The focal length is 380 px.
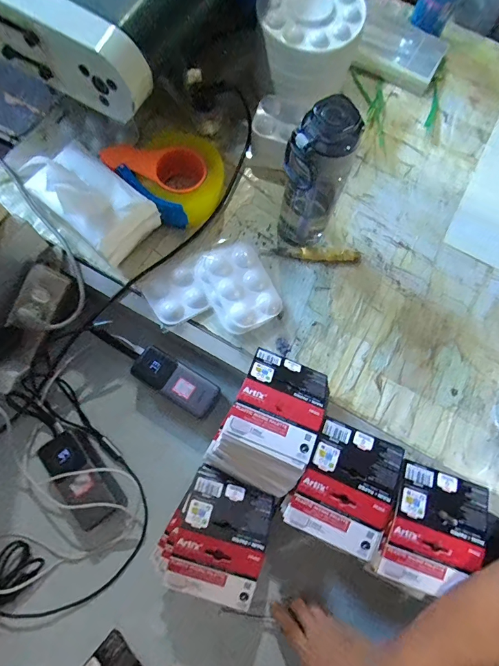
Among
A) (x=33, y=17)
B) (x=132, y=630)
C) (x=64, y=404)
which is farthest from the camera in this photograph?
(x=64, y=404)

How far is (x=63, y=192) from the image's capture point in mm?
453

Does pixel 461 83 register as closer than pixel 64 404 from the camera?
No

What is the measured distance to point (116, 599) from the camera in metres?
0.51

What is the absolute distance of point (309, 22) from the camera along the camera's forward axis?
582 mm

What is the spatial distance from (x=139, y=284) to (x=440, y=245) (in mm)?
477

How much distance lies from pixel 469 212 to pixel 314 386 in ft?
1.37

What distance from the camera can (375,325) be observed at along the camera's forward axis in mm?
560

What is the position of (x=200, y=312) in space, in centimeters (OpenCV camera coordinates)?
(-7.1, -3.0, 54.6)

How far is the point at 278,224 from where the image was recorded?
23.39 inches

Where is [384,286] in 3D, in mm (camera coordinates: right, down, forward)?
(208, -71, 580)

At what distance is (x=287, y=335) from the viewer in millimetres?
550

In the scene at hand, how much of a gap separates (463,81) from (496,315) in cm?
48.2

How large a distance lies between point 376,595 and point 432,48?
91.3 cm

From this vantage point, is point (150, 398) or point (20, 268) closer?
point (20, 268)

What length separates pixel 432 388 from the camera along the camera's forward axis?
0.54m

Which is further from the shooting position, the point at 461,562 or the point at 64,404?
the point at 64,404

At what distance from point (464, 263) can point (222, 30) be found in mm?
532

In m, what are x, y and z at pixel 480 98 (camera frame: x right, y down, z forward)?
(0.439, -0.445, 0.714)

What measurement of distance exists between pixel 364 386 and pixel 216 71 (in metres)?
0.56

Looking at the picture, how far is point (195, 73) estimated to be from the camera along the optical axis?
0.60 meters

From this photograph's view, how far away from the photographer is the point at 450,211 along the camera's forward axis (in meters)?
0.62

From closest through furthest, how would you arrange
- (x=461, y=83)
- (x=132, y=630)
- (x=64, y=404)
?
(x=132, y=630) < (x=64, y=404) < (x=461, y=83)
